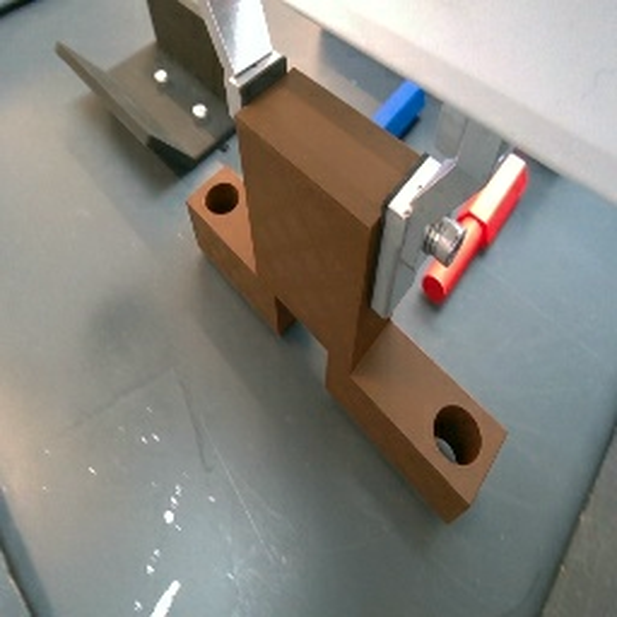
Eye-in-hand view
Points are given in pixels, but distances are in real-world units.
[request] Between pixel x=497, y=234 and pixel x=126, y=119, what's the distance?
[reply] 9.6 inches
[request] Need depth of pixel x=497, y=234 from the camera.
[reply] 9.5 inches
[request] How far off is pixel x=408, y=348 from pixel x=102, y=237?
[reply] 7.8 inches
